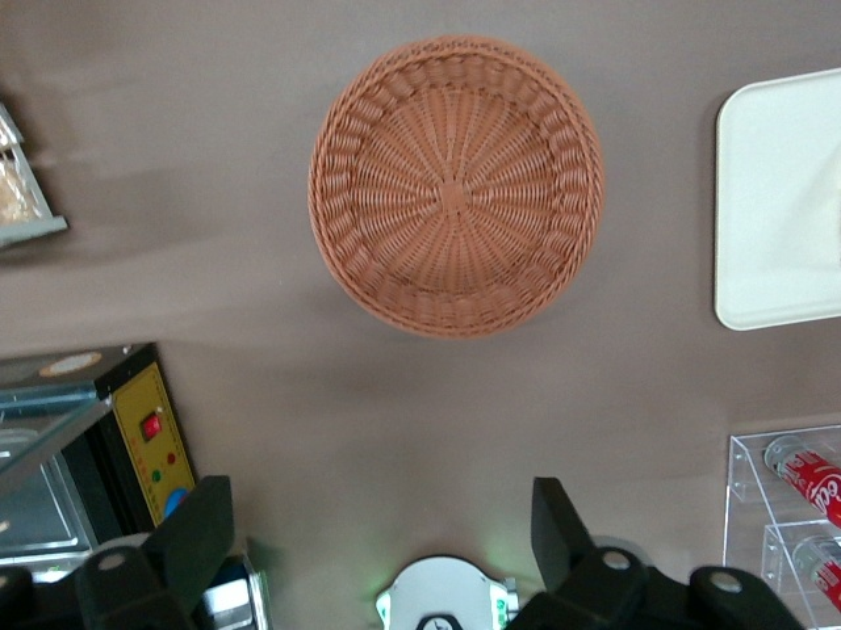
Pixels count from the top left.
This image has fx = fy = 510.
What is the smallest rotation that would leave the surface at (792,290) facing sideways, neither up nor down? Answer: 90 degrees.
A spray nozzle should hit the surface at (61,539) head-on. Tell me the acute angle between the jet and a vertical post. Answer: 3 degrees.
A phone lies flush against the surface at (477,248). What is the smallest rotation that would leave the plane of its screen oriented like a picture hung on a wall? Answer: 90 degrees.
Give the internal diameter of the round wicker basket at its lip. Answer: 27.3 cm.
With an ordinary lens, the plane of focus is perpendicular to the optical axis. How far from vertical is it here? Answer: 72 degrees.
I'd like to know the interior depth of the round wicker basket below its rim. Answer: 4.5 cm.
